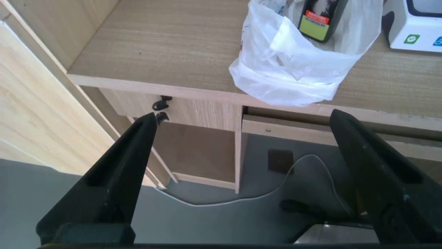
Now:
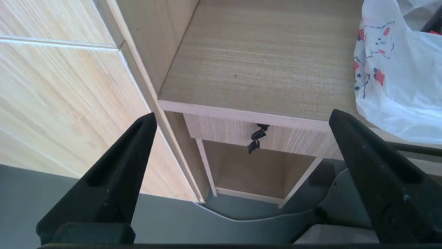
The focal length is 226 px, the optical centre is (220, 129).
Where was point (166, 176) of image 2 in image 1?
hidden
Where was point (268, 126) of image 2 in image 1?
[171, 98]
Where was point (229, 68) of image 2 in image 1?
[136, 47]
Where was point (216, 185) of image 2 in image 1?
[172, 170]
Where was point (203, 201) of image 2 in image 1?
[163, 187]
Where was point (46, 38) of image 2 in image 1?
out of view
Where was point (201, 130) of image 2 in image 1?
[121, 105]
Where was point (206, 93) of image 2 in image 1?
[110, 67]
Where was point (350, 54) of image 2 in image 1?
hidden
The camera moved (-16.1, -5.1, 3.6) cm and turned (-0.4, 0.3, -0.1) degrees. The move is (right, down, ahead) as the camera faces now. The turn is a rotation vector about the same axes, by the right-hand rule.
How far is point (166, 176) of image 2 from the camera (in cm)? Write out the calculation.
In image 1: hidden, so can't triangulate
Estimated depth: about 58.5 cm
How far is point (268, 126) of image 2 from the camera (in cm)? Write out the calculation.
In image 1: (171, 98)
Lens distortion: small
With the camera's turn undone = (171, 98) rotated by (0.4, -0.3, 0.1) degrees = (170, 96)
Disparity in x = 170 - 268 = -98 px
Pixels from centre = 170 - 220 = -50 px
Depth = (focal length * move right - pixels from centre * move ahead) / disparity = (226 * (-16.1) - (-50) * 3.6) / (-98) = (-3638.6 - (-180)) / (-98) = -3458.6 / (-98) = 35.3 cm
